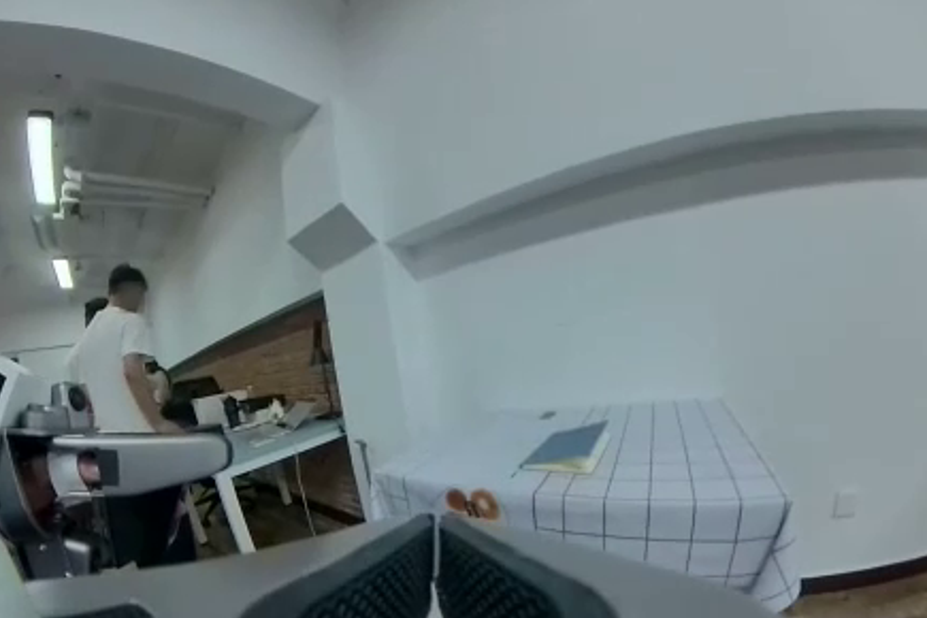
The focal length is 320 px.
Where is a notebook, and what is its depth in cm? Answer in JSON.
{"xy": [567, 452], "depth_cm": 60.5}
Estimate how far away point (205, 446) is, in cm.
15.7
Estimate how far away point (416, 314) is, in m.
1.30
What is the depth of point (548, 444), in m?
0.71
